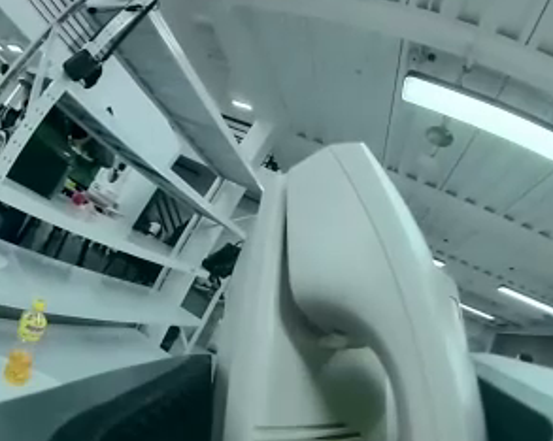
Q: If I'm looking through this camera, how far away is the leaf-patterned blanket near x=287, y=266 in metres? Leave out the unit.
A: no leaf-patterned blanket in view
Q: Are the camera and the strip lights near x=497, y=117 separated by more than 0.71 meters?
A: yes
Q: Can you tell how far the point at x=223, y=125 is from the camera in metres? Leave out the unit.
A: 1.69
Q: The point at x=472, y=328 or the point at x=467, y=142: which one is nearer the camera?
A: point at x=467, y=142
